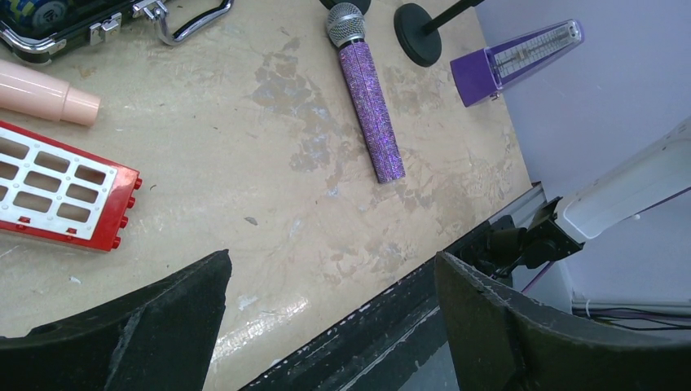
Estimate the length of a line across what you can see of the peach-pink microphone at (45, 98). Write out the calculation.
True size ~ 3.0 cm
Edge pixels: (41, 117), (51, 76)
Size in pixels = sqrt((51 - 41)**2 + (117 - 76)**2) = 42 px
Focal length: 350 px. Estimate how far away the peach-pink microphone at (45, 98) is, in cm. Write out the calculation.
Distance = focal length * true size / size in pixels = 350 * 3.0 / 42 = 25.0 cm
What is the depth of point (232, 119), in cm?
36.1
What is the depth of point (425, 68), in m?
0.608
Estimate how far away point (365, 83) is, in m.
0.449
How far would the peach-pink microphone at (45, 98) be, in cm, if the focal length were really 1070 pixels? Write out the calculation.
Distance = focal length * true size / size in pixels = 1070 * 3.0 / 42 = 76.4 cm
